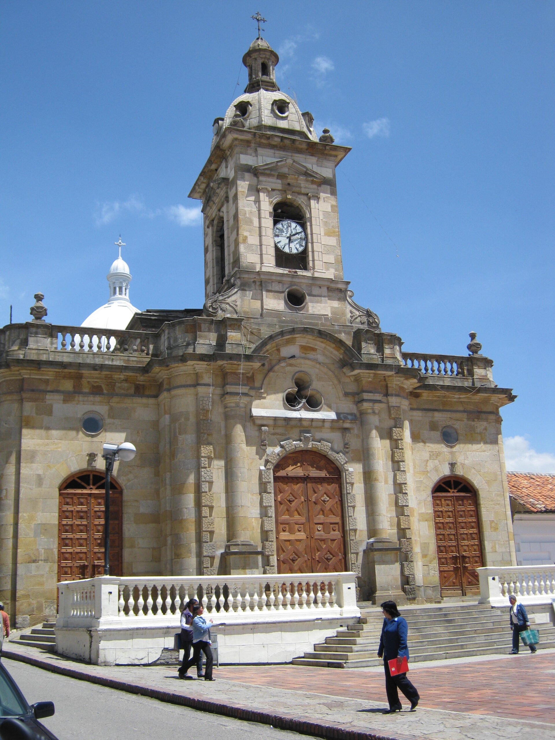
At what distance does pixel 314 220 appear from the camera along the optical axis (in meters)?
24.3

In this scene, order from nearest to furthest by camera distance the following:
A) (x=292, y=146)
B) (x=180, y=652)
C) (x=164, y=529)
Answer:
1. (x=180, y=652)
2. (x=164, y=529)
3. (x=292, y=146)

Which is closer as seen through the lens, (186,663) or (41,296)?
(186,663)

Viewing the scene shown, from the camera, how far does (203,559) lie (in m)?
19.4

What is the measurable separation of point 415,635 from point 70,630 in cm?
726

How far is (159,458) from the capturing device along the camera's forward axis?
21.3 meters

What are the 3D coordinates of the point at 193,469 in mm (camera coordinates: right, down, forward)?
(-2210, 2606, 20109)

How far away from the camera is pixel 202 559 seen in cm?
1941

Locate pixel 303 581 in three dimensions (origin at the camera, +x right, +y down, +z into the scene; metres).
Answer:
(0.60, 4.85, 17.55)

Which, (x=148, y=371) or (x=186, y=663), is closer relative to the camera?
(x=186, y=663)

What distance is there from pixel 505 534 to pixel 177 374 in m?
11.6

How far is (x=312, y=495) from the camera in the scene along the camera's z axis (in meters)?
21.3

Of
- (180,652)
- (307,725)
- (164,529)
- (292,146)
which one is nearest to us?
(307,725)

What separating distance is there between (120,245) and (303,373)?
35.1 m

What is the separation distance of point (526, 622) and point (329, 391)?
8.63 metres

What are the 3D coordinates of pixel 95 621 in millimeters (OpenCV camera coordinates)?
(-3537, 4899, 14875)

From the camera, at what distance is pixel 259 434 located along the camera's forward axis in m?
21.1

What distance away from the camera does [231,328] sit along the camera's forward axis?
69.9ft

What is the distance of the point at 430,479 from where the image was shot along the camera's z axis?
23.6 m

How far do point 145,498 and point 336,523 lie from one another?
210 inches

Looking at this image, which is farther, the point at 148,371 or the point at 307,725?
the point at 148,371

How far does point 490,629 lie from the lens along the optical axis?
17.5 m

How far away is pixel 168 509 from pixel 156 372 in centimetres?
379
